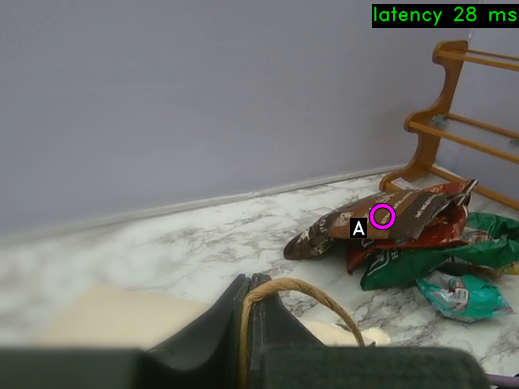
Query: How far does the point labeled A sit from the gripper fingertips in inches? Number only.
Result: 16.7
